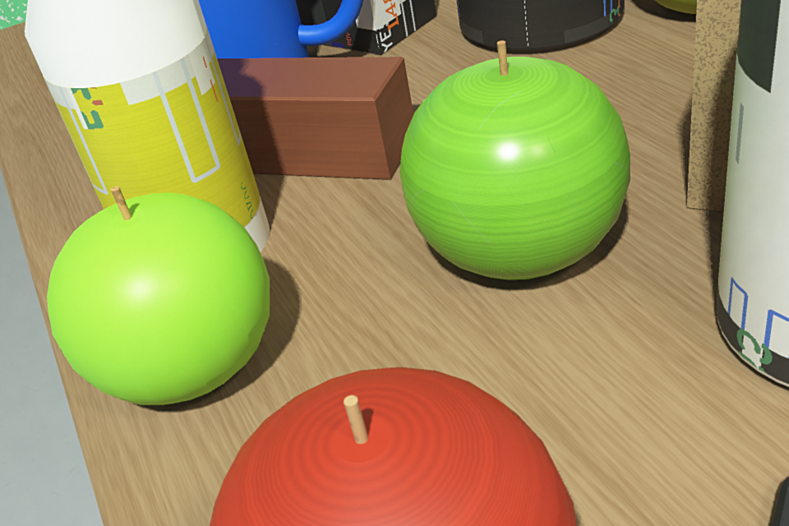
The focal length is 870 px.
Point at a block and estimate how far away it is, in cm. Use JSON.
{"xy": [320, 114], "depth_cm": 34.7}
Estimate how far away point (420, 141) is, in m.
0.267
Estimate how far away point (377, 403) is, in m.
0.166
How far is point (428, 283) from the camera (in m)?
0.301
